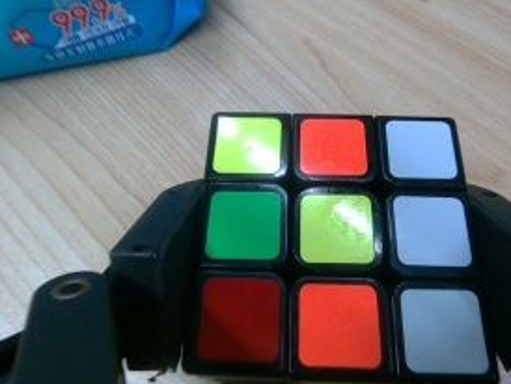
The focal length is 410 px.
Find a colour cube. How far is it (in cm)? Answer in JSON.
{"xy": [342, 299], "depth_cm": 6.9}
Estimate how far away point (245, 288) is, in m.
0.072
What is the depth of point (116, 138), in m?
0.156
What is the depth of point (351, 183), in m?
0.083
